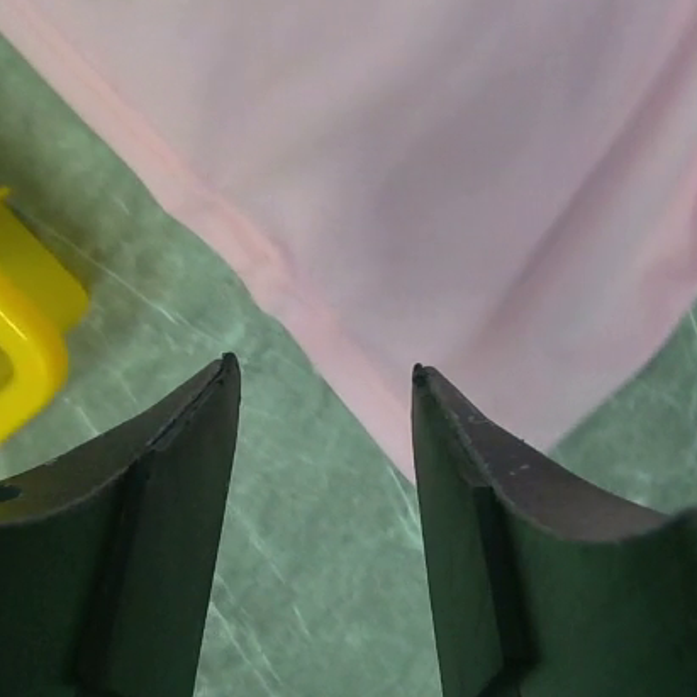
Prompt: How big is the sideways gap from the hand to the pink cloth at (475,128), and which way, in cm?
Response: Right by 4.6 cm.

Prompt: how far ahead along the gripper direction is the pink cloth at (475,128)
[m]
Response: 0.105 m.

